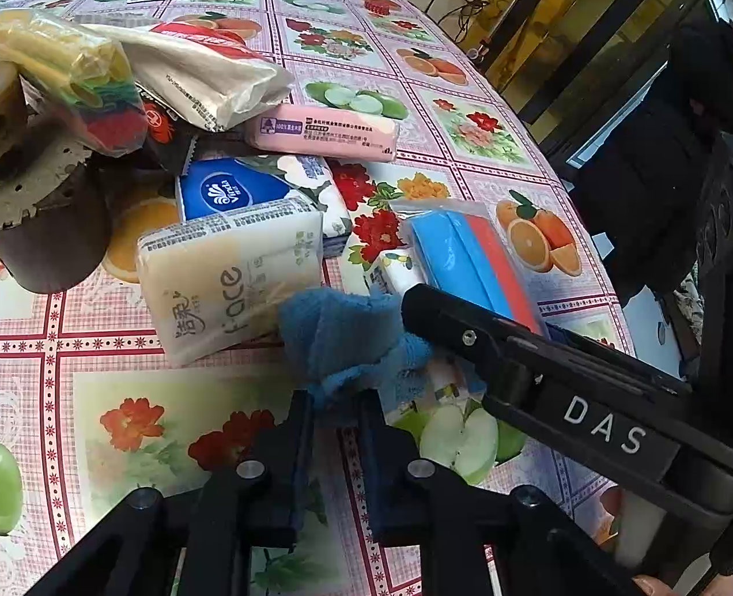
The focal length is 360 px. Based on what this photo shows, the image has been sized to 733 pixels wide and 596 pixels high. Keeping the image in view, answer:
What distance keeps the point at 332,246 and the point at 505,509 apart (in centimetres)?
12.4

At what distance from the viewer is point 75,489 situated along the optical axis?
0.270 ft

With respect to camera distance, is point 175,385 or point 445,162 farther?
point 445,162

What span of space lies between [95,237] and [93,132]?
0.183ft

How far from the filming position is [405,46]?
359mm

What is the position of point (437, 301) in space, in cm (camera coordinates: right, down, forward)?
(2.4, 0.1, 12.1)

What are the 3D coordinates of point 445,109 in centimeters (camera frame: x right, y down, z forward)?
(7.9, -17.9, 30.0)

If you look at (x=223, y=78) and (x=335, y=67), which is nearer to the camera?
(x=223, y=78)

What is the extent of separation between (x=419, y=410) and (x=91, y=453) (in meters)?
0.141

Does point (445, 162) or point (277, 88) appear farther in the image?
point (445, 162)

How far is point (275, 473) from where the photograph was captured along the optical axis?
7.3 cm

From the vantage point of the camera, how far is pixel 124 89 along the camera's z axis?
0.070 meters

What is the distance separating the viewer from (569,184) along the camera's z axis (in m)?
2.402

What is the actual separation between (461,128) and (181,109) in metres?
0.244

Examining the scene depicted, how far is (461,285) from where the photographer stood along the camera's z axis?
0.135 m

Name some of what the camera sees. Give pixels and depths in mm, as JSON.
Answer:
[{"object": "dark cylinder", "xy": [46, 226], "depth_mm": 80}, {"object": "blue tissue pack", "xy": [248, 191], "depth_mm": 140}, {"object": "bagged multicolour sponge pack", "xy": [70, 82], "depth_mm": 50}, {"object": "cream tissue pack", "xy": [231, 283], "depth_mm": 113}, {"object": "pink pack", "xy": [323, 134], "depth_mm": 158}, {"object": "bunched blue cloth", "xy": [346, 335], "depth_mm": 116}]

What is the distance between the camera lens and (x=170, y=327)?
10.7 centimetres

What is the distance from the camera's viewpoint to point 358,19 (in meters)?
0.360
